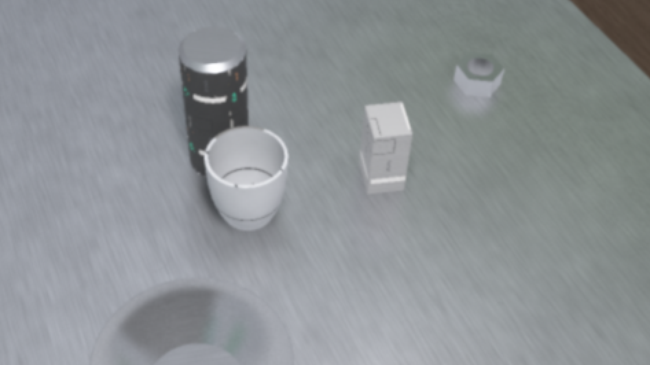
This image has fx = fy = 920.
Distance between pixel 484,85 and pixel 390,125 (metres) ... 0.158 metres
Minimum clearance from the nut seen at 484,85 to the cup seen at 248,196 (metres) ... 0.215 metres
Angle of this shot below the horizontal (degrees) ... 50°
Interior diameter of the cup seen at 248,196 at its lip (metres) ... 0.061 metres
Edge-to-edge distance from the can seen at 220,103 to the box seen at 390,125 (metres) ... 0.096 metres
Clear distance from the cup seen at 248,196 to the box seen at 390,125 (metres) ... 0.071 metres
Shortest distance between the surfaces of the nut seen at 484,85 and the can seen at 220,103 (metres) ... 0.216 metres
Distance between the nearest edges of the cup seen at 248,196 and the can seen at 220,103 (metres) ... 0.004 metres
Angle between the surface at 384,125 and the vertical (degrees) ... 90°
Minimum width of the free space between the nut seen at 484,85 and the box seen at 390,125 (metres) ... 0.110 metres
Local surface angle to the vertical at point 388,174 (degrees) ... 0°
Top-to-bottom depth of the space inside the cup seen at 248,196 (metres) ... 0.064 metres
